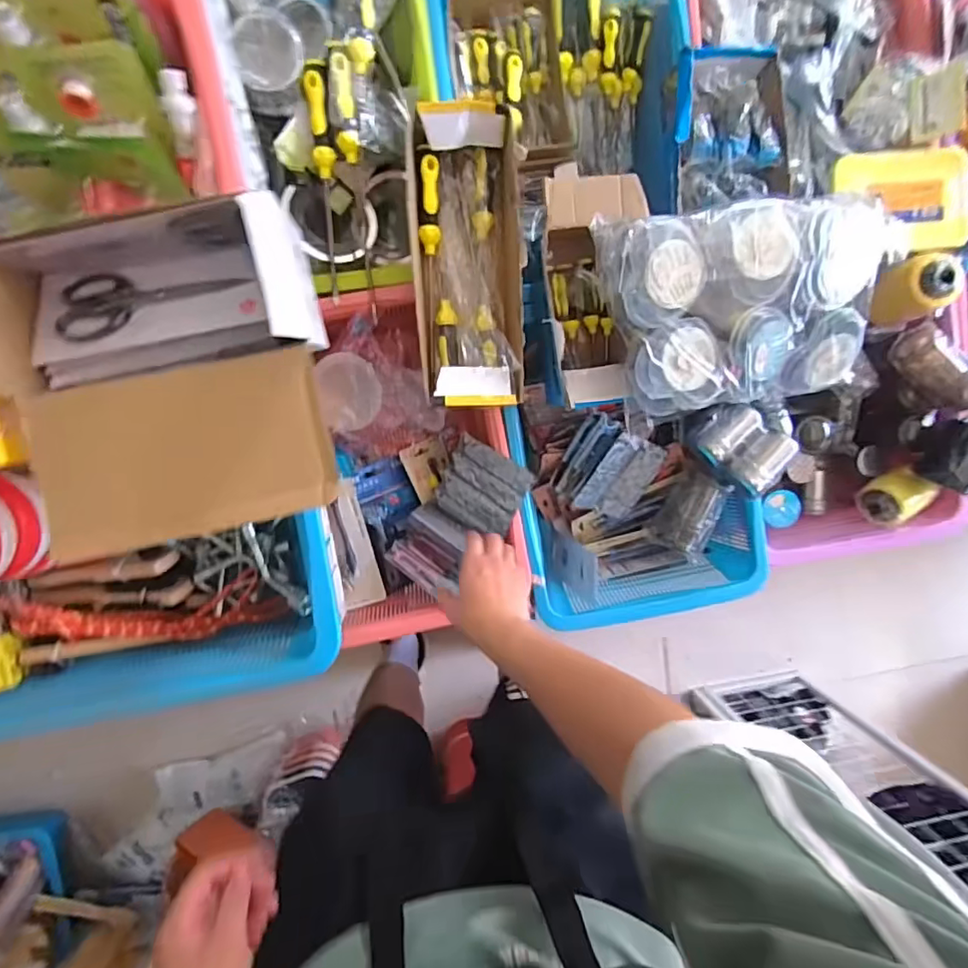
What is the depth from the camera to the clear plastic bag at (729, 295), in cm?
58.8
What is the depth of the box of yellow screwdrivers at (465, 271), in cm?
64.2
